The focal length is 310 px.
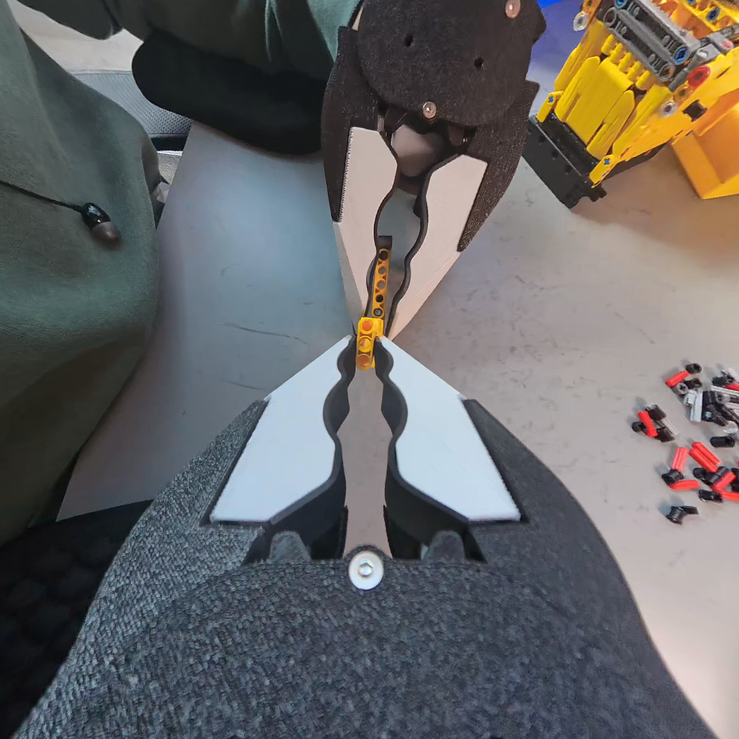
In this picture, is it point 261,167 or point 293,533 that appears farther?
point 261,167

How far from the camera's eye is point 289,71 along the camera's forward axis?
9.50 inches

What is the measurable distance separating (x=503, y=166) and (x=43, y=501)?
0.290 metres

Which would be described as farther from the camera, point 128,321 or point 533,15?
point 128,321

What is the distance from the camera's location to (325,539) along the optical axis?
16.2 cm

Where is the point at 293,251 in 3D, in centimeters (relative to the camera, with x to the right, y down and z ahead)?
(-5.5, -8.5, 22.3)

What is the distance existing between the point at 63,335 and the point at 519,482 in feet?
0.609

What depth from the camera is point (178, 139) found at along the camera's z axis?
310 mm

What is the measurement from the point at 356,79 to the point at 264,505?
6.71 inches

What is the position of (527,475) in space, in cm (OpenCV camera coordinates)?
(3.7, 2.5, 7.2)

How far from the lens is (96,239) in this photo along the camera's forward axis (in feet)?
0.542

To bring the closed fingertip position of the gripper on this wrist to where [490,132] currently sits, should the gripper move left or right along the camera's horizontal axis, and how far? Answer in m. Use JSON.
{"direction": "right", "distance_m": 0.055}

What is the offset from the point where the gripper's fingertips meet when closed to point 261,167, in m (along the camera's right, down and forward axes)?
(-0.084, -0.143, 0.088)

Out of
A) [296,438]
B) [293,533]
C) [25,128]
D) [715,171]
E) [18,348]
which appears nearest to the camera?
[293,533]

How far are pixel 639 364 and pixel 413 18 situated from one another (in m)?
0.236

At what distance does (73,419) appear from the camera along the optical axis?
16.3 cm

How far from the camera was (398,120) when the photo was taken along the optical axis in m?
0.140

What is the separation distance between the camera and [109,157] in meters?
0.194

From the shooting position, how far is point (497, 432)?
0.084m

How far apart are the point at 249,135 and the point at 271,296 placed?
136 millimetres

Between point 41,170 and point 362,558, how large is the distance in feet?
0.725

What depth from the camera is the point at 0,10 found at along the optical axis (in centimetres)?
14.6

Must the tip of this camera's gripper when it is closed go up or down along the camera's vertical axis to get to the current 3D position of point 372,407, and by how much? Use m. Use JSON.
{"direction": "down", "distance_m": 0.038}

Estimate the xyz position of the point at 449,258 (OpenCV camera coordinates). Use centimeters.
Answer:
(4.2, -5.8, 16.4)

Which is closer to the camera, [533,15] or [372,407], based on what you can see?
[533,15]

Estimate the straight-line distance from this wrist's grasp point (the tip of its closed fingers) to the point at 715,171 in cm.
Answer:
30.1

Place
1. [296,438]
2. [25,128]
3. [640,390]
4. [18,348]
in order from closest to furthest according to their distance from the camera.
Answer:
[296,438]
[18,348]
[25,128]
[640,390]
